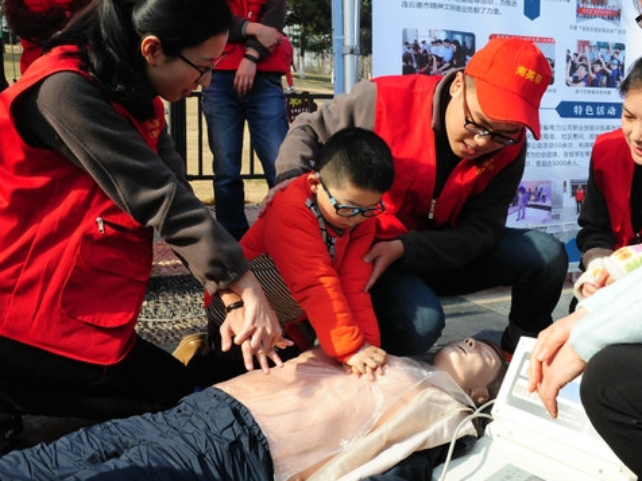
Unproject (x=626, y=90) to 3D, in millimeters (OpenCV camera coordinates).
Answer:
(1057, -519, 2605)

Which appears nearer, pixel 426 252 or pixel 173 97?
pixel 173 97

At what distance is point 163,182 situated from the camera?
78.6 inches

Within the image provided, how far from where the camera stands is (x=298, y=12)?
21.8 m

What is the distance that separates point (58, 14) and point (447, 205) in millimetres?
2937

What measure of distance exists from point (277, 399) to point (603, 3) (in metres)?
3.41

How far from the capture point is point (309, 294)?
91.3 inches

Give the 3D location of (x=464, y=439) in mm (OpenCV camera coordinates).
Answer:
(411, 572, 2148)

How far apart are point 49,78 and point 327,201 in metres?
0.92

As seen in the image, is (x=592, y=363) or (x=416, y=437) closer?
(x=592, y=363)

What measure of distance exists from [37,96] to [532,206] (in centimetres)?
301

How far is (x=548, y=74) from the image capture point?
8.04 feet

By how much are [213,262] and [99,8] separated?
0.78 metres

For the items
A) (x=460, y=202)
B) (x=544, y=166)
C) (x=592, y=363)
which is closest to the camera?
(x=592, y=363)

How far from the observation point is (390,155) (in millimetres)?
2338

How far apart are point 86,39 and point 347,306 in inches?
43.4

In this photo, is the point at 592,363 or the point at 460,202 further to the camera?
the point at 460,202

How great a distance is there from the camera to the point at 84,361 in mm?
2113

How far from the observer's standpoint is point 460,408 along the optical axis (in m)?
2.14

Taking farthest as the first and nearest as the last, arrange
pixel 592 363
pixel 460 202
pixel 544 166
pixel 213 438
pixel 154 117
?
pixel 544 166 > pixel 460 202 > pixel 154 117 > pixel 213 438 > pixel 592 363

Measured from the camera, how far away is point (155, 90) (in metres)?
2.12

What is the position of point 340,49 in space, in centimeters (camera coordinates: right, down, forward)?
(9, -87, 338)

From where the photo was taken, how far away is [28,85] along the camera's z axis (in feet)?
6.35
